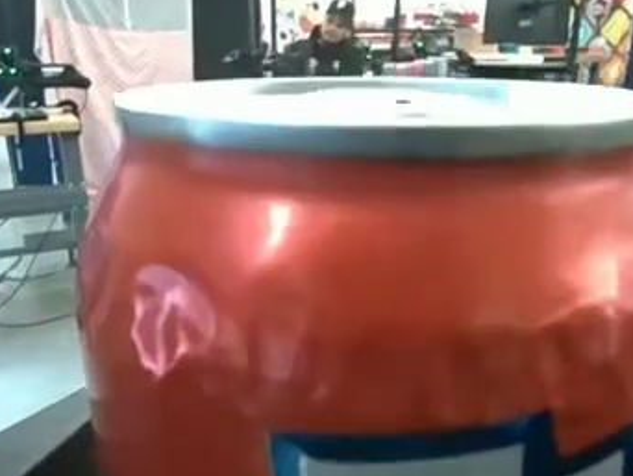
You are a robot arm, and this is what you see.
(1) Which way in the onboard image, up or down, gets the tool pointing at the red cola can seen at <385, 312>?
Solution: In the picture, up.
